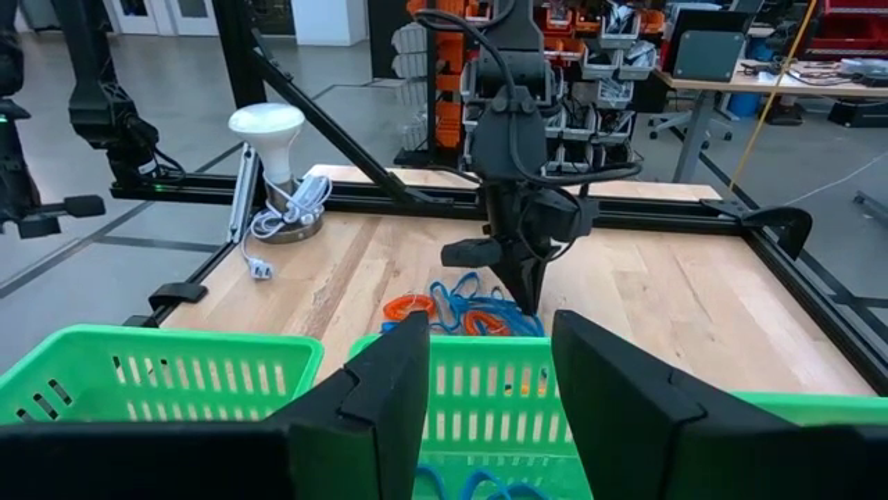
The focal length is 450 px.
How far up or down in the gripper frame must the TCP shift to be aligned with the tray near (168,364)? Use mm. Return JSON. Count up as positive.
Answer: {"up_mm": -54}
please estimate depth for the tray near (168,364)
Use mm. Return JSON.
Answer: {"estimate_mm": 186}
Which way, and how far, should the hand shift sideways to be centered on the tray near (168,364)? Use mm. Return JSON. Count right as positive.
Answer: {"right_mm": -127}
